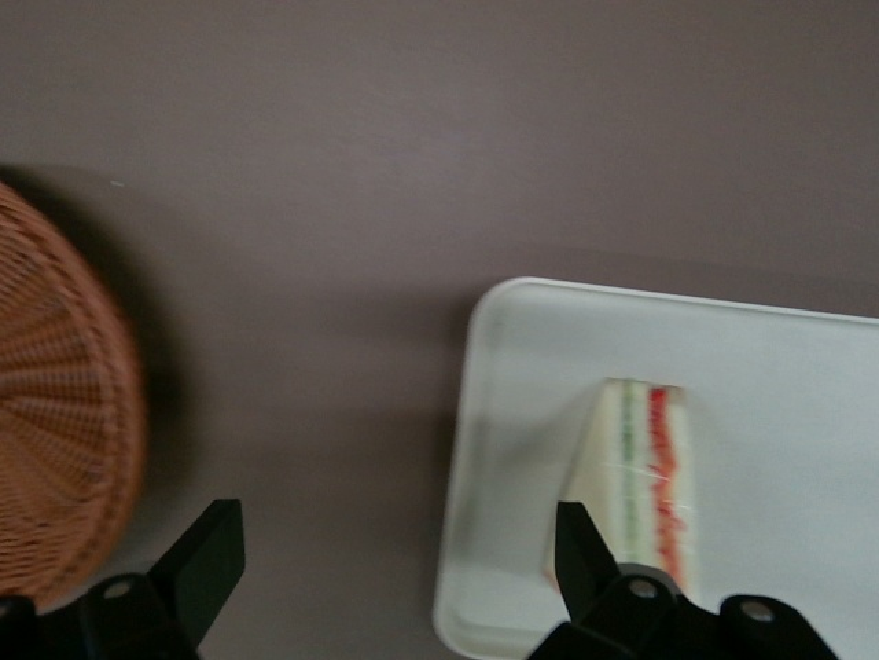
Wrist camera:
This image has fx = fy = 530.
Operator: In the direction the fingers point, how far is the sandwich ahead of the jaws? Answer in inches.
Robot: roughly 5.1 in
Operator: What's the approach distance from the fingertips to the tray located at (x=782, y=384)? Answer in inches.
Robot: roughly 6.6 in
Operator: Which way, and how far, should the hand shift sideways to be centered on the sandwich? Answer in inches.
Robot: right: 4.8 in
